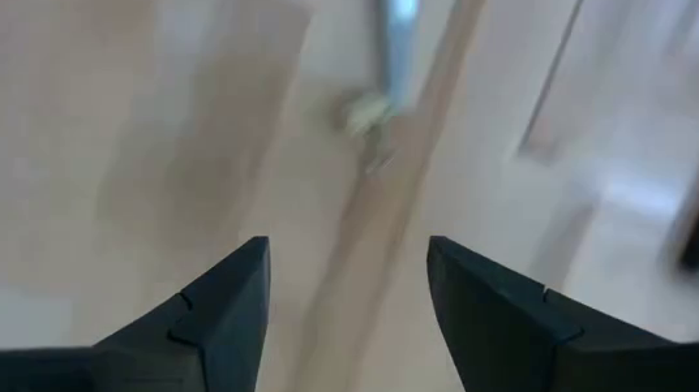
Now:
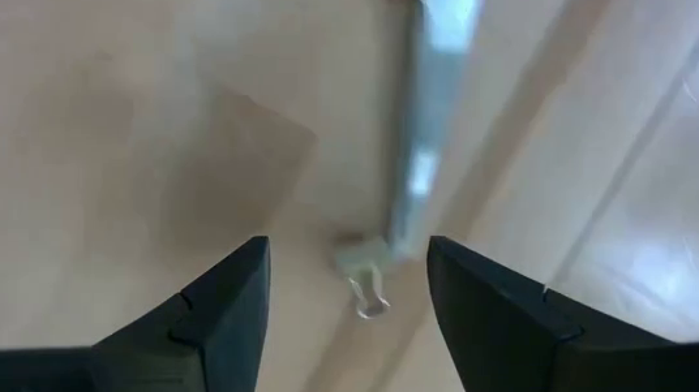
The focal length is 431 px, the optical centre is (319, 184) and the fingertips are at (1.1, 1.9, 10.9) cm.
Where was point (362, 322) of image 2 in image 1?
[372, 176]
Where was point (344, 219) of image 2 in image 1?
[344, 81]
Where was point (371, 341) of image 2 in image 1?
[382, 194]
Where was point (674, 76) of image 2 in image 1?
out of view
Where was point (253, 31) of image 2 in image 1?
out of view
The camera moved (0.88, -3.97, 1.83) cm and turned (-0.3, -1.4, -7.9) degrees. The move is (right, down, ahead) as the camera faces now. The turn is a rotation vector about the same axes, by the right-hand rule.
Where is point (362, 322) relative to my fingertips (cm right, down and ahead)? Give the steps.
Match in image 1: (372, 176)
Lens distortion: small
Without the rotation = (372, 176) rotated by (0.3, 1.4, 7.9) degrees = (383, 182)
Disparity in y = 182 − 322 = -140 px
Pixels from centre = 182 − 184 = -2 px
Depth = (focal length × move down − pixels from centre × move ahead) ÷ disparity = (431 × (-3.97) − (-2) × 1.83) ÷ (-140) = (-1711.07 − (-3.66)) ÷ (-140) = -1707.41 ÷ (-140) = 12.2 cm
Right of the camera = (x − centre x) × depth ÷ focal length = (362 − 319) × 12.2 ÷ 431 = 1.2 cm
Down from the camera = (y − centre y) × depth ÷ focal length = (322 − 184) × 12.2 ÷ 431 = 3.9 cm
Offset = (right, down, depth) − fingertips = (1.2, 3.9, 12.2) − (1.1, 1.9, 10.9) = (0.1, 2.0, 1.3) cm
Between the fingers? no
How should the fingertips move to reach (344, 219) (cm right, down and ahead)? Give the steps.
Match in image 1: (344, 81)
Lens distortion: small
Without the rotation = (344, 81) rotated by (0.3, 1.4, 7.9) degrees = (369, 84)
Disparity in y = 84 − 219 = -135 px
Pixels from centre = 84 − 184 = -100 px
Depth = (focal length × move down − pixels from centre × move ahead) ÷ disparity = (431 × (-3.97) − (-100) × 1.83) ÷ (-135) = (-1711.07 − (-183)) ÷ (-135) = -1528.07 ÷ (-135) = 11.3 cm
Right of the camera = (x − centre x) × depth ÷ focal length = (344 − 319) × 11.3 ÷ 431 = 0.7 cm
Down from the camera = (y − centre y) × depth ÷ focal length = (219 − 184) × 11.3 ÷ 431 = 0.9 cm
Offset = (right, down, depth) − fingertips = (0.7, 0.9, 11.3) − (1.1, 1.9, 10.9) = (-0.4, -1.0, 0.4) cm
Between the fingers? maybe
